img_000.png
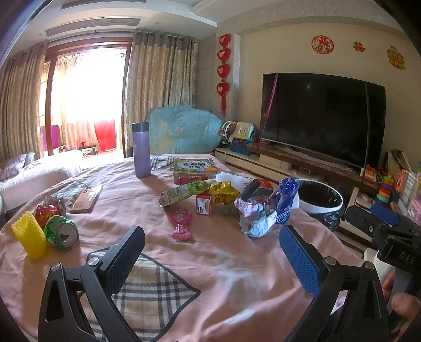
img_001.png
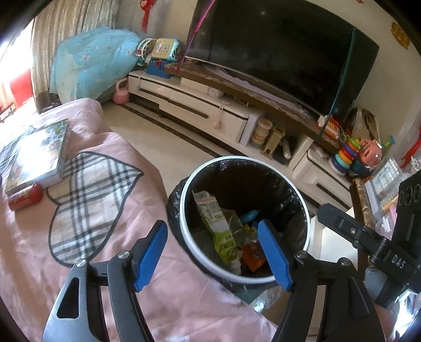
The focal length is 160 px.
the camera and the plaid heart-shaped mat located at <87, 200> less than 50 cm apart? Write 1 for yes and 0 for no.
1
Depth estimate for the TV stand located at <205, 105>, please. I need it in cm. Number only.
96.4
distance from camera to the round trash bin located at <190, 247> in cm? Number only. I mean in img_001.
19.2
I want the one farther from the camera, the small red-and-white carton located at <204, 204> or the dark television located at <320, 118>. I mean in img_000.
dark television
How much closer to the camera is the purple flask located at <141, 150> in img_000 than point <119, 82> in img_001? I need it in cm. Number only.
60.9
